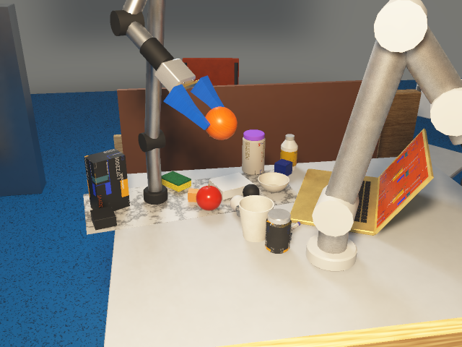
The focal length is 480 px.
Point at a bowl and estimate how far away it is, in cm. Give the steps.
Position in the image: (273, 181)
Endpoints: (259, 182), (288, 182)
Apparent span = 288 - 259 = 29 px
True span ≈ 9.1 cm
Distance from the camera = focal length · true span / apparent span = 480 · 9.1 / 29 = 150.6 cm
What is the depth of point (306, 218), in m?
1.323
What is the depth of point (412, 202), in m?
1.434
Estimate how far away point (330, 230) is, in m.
1.092
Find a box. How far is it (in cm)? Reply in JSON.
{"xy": [230, 184], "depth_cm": 147.0}
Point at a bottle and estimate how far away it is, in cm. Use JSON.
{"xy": [289, 150], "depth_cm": 159.5}
